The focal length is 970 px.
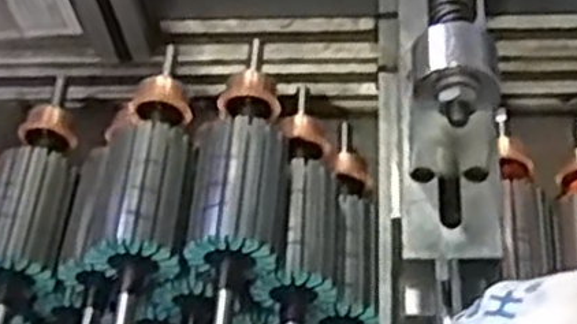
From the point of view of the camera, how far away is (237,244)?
53.0cm

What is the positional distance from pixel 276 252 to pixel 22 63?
0.322 metres

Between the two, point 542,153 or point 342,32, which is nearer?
point 542,153

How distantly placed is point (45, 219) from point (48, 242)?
1.6cm

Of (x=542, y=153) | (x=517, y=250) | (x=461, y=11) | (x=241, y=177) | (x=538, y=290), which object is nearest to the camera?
(x=538, y=290)

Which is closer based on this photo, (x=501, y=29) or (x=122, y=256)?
(x=122, y=256)

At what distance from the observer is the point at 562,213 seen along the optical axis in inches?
24.60

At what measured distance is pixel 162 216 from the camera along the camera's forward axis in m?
0.543

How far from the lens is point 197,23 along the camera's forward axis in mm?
753

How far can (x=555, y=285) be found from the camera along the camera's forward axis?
0.880 feet

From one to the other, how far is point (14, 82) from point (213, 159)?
0.917 feet

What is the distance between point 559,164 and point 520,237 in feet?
0.258

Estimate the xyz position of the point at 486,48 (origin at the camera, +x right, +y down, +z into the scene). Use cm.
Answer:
(7.2, -4.1, 34.9)

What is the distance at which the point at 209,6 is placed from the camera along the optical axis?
2.571ft

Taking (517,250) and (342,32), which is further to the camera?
(342,32)

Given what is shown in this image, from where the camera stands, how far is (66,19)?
73.4 cm

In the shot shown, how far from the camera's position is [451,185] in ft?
1.292

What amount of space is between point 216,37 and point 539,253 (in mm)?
301

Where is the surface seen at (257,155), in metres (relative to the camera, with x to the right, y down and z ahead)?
(-0.018, -0.004, 0.556)

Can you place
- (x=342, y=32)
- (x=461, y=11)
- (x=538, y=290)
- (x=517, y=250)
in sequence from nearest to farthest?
(x=538, y=290), (x=461, y=11), (x=517, y=250), (x=342, y=32)

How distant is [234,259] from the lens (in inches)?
21.51

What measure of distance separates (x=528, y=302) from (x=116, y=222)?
0.316 metres

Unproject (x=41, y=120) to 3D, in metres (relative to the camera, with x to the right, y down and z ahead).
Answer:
(-0.165, -0.027, 0.658)
